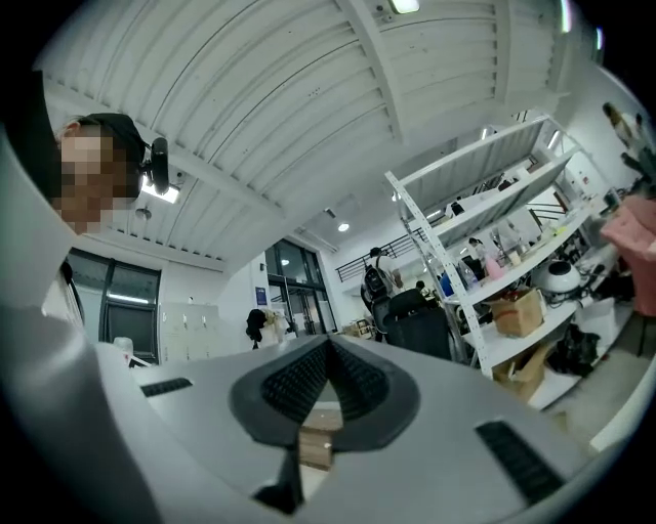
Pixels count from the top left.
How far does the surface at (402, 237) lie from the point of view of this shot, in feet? 21.4
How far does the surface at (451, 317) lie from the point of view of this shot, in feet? 3.3
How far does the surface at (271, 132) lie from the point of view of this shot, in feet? 4.0
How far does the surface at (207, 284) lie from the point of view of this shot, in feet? 8.1
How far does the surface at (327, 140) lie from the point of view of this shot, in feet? 4.8
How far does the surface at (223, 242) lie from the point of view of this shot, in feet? 7.8
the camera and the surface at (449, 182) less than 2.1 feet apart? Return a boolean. false
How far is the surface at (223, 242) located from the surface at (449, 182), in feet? 10.3
